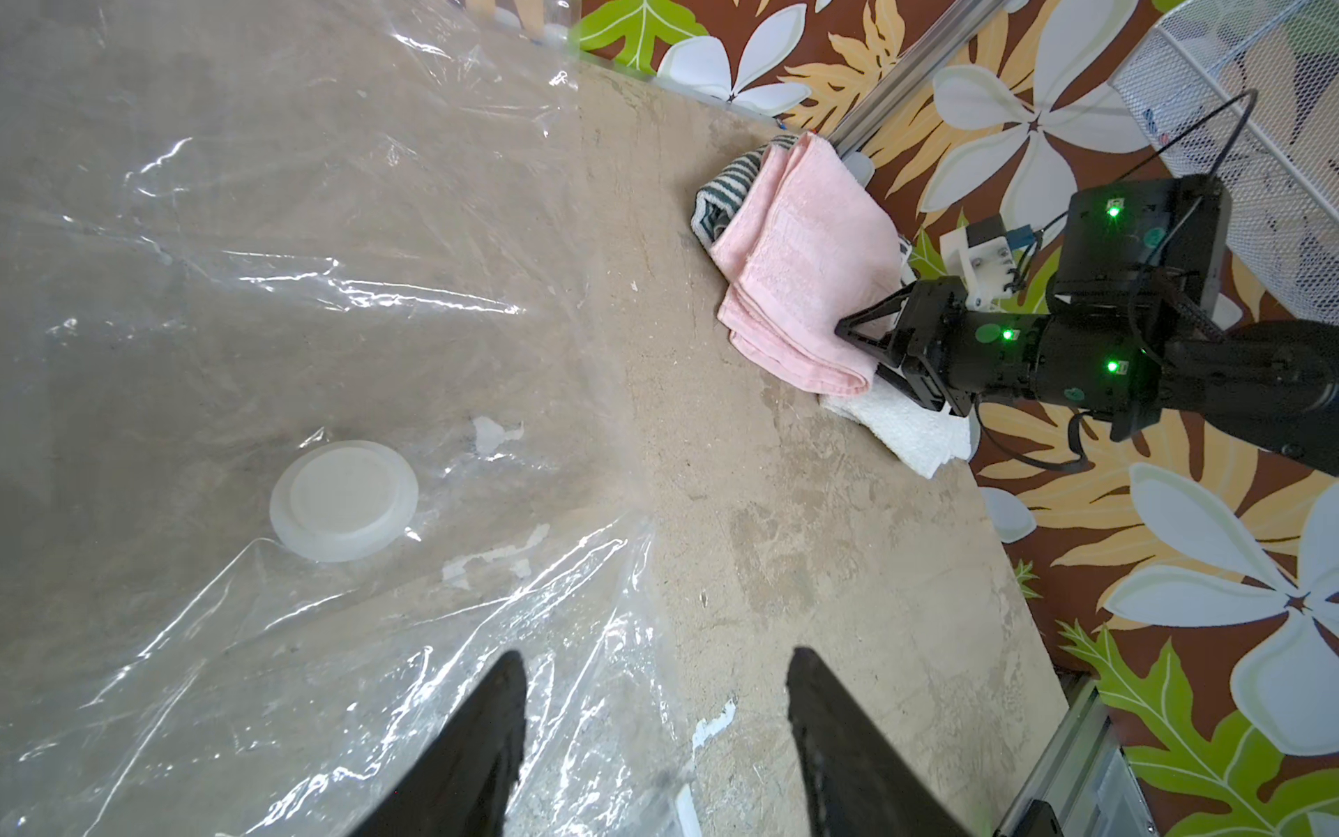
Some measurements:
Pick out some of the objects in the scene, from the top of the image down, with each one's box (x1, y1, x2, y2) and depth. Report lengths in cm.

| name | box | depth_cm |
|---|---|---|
| clear plastic sheet | [0, 0, 683, 836] | 24.1 |
| striped towel | [690, 135, 799, 250] | 40.8 |
| white plastic lid | [270, 441, 418, 562] | 20.4 |

